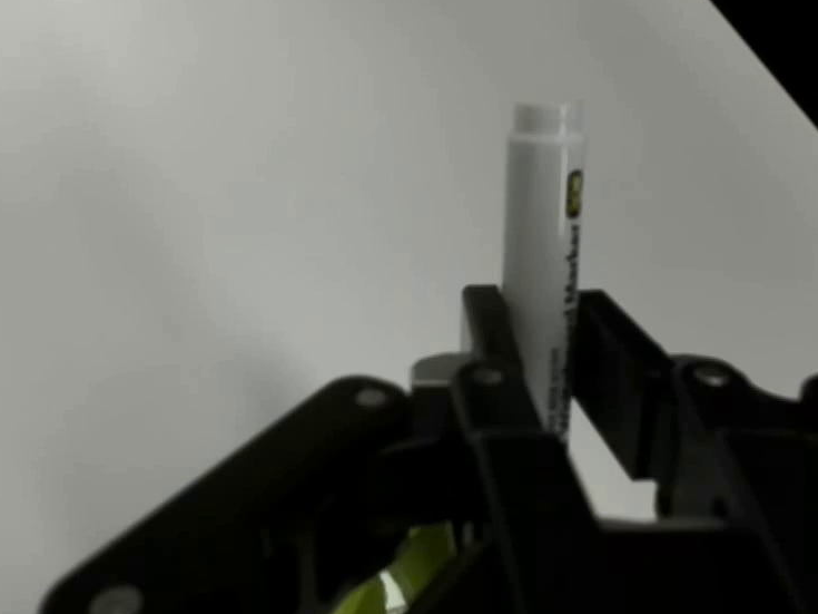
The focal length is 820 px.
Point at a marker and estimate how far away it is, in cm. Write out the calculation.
Location: (540, 208)
Opposite edges: (503, 267), (577, 271)
Size in the image = √((577 − 503)² + (271 − 267)²) = 74 px
Physical size ≈ 1.5 cm
Depth = focal length × physical size ÷ size in the image = 820 × 1.5 ÷ 74 = 16.6 cm
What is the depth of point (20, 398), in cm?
25.3
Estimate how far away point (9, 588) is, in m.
0.236
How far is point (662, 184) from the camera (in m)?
0.356
